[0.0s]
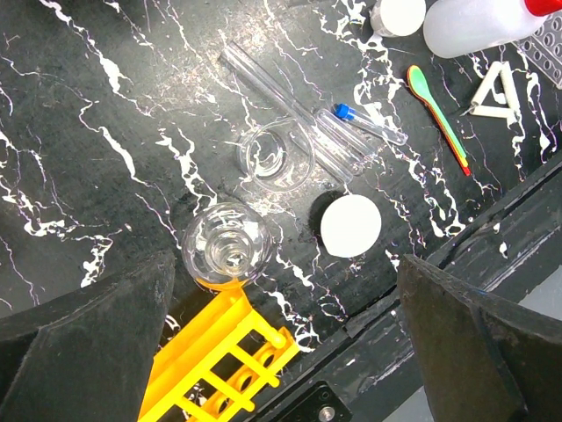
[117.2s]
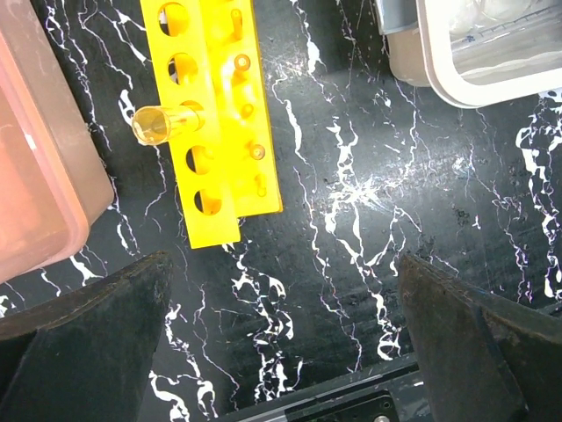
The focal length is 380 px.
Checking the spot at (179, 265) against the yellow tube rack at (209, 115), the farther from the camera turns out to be the spot at (179, 265).
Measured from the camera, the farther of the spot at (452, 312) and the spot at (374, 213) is the spot at (374, 213).
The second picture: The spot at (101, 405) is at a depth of 9.4 cm.
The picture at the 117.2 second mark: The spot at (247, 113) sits 34.7 cm from the camera.
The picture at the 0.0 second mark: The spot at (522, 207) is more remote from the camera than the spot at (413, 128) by 6.2 cm.
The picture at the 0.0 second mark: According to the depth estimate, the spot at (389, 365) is 46.3 cm from the camera.
